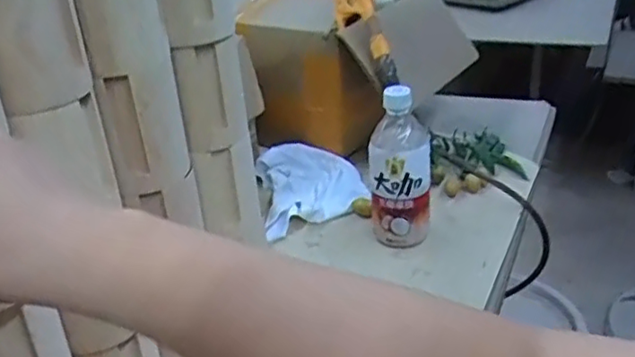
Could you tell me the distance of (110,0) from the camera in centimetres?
45.0

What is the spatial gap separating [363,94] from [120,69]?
440 millimetres

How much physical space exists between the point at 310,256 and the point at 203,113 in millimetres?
279

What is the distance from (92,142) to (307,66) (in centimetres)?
46.5

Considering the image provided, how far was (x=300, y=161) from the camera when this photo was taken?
2.987ft

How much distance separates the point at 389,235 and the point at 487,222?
0.121 metres

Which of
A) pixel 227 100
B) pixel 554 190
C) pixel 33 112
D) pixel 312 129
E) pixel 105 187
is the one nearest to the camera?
pixel 33 112

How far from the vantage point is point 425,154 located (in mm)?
735

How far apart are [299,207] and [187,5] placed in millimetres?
367

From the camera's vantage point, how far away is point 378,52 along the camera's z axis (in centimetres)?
83.0

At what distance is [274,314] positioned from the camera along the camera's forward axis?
0.823 ft

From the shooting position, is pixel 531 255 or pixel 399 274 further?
pixel 531 255

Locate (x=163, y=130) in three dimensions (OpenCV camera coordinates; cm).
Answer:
(-12.3, -3.8, 51.6)

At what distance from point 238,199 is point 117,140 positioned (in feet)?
0.490

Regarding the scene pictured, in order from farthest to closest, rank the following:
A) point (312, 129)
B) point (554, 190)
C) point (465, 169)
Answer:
point (554, 190) > point (312, 129) > point (465, 169)

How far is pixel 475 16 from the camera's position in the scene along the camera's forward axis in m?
1.656

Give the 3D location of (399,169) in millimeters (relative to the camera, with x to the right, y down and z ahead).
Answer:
(89, -9, 700)

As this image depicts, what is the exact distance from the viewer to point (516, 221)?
785 mm

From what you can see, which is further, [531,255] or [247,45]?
[531,255]

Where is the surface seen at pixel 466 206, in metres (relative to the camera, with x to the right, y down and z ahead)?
(0.190, 0.036, 0.820)

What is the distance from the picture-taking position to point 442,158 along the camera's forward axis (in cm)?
83.1

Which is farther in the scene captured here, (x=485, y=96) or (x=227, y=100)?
(x=485, y=96)

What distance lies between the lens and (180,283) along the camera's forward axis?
0.245 metres
